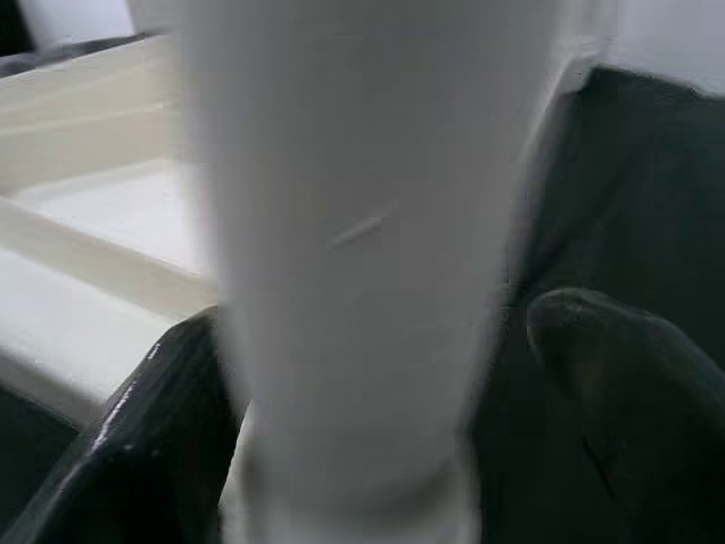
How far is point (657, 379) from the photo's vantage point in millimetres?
65

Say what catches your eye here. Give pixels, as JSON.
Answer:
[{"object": "leg", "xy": [363, 225]}]

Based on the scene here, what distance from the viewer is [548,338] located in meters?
0.085

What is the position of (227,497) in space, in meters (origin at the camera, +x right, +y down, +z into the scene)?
(-0.020, 0.034, 0.069)

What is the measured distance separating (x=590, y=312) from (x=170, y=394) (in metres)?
0.072

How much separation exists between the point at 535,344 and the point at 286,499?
5.9 centimetres

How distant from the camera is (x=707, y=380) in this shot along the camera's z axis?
0.062 m

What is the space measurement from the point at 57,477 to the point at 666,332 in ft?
0.296

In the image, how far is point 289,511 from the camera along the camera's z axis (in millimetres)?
71

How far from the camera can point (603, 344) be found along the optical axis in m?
0.077

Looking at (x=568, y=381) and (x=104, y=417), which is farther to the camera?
(x=568, y=381)

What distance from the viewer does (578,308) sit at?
0.285 feet

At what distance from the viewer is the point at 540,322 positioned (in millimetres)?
94

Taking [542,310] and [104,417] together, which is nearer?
[104,417]

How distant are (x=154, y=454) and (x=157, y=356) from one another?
0.014 meters

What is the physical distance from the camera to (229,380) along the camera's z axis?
7.0cm

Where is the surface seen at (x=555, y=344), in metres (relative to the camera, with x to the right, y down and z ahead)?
(0.035, 0.013, 0.083)
